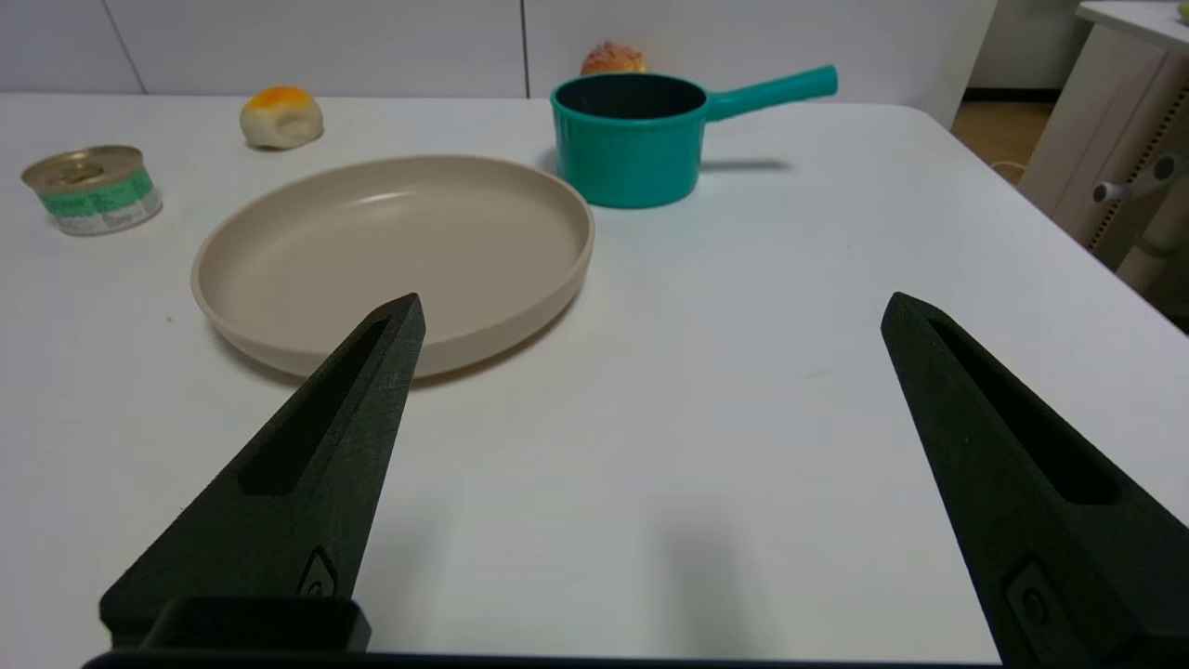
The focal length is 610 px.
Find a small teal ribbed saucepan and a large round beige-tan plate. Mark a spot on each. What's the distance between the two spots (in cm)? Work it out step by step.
Small teal ribbed saucepan: at (631, 145), depth: about 39.7 cm
Large round beige-tan plate: at (278, 345), depth: about 26.1 cm
Gap in the image plane: about 20.6 cm
Depth gap = 39.7 - 26.1 = 13.6 cm
Distance = sqrt(gap in the image plane^2 + depth gap^2) = sqrt(20.6^2 + 13.6^2) = 24.7 cm
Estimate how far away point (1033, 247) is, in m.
0.40
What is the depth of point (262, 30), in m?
0.58
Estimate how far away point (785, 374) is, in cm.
29.6
